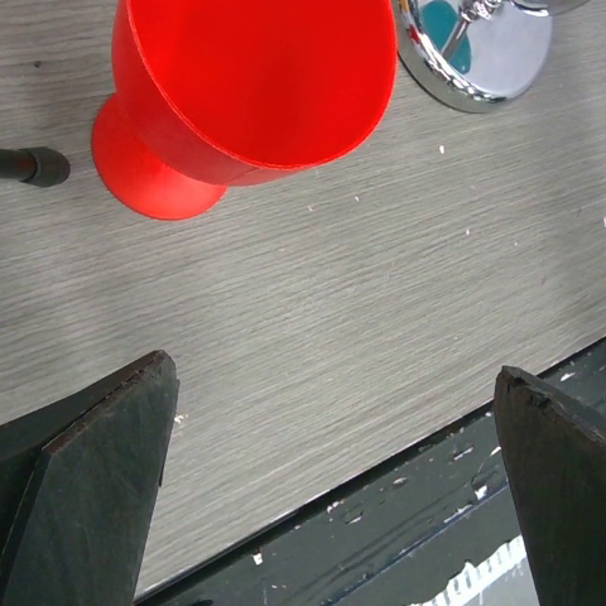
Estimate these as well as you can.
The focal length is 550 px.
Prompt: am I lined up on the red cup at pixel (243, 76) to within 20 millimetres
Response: No

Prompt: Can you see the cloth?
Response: No

